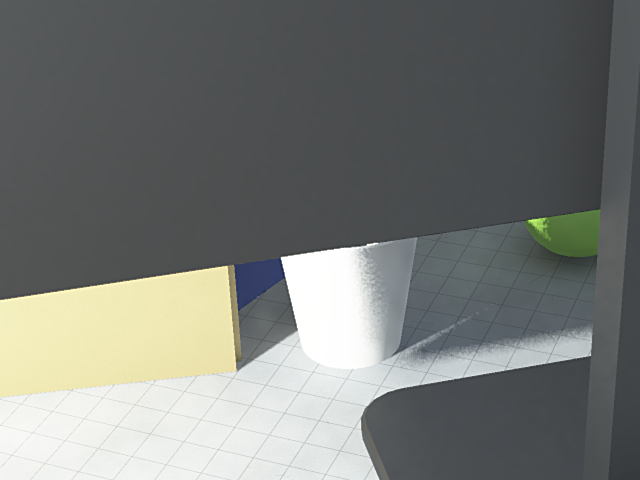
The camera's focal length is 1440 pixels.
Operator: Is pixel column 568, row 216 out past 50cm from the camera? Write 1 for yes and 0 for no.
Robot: 1
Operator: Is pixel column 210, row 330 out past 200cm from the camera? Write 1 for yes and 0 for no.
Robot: 0
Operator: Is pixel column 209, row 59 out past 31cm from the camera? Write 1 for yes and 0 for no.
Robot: 1
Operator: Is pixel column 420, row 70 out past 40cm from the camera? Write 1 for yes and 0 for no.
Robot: 1
